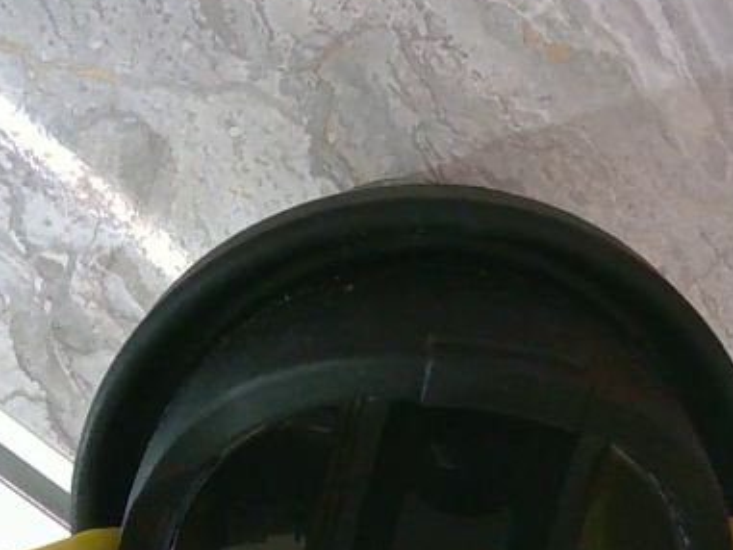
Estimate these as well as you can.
Which is nearer to the camera, would you say: the black lid located at (416, 397) or the marbled bench located at (378, 10)?
Answer:
black lid
Which is nearer to the camera, would you say: pixel (349, 497) or pixel (426, 106)?
Answer:
pixel (349, 497)
Which is nearer to the camera, would you say: pixel (314, 325) or pixel (60, 443)?
Answer:
pixel (314, 325)
Give me the direct distance from the marbled bench located at (378, 10) to the black lid located at (416, 397). [inches]
Answer:
5.2
Give me the depth of pixel (385, 125). [inches]
Answer:
7.5
Is distance camera to pixel (37, 139) smaller than 3.5 in?
Answer:
no
